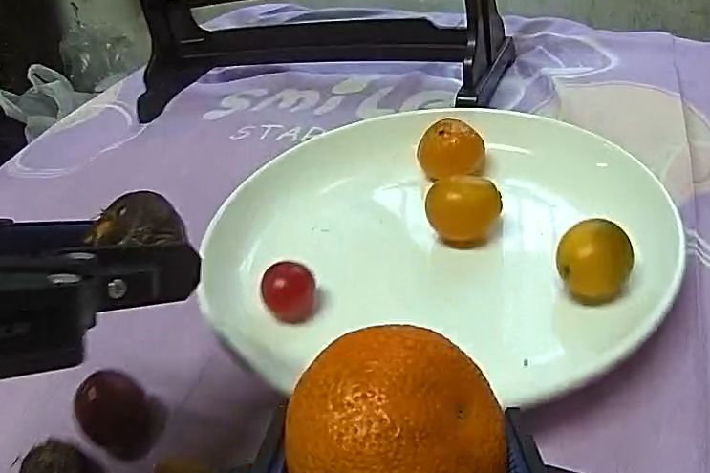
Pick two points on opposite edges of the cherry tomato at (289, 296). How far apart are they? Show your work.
True size: about 3.1 cm
Opposite edges: (289, 261), (289, 324)
Size in pixels = 324 - 261 = 63 px
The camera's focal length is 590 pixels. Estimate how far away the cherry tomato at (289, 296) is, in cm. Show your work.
Depth = focal length * true size / size in pixels = 590 * 3.1 / 63 = 29.0 cm
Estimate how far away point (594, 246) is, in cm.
26.4
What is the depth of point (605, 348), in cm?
24.1
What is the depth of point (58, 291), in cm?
10.6
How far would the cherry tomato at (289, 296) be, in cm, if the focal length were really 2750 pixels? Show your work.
Depth = focal length * true size / size in pixels = 2750 * 3.1 / 63 = 135.3 cm
